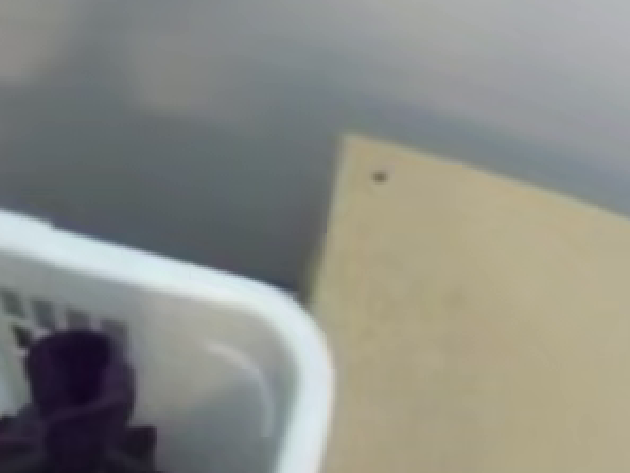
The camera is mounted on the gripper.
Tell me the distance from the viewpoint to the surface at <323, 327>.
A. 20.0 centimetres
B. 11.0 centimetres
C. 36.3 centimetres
C
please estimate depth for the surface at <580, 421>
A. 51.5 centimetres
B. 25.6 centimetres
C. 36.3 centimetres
C
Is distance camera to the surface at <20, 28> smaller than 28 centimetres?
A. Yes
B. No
B
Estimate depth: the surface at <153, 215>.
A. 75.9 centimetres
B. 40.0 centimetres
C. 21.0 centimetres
A
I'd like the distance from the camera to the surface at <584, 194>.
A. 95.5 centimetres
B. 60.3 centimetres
B
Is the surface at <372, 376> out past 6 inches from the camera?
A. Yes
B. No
A
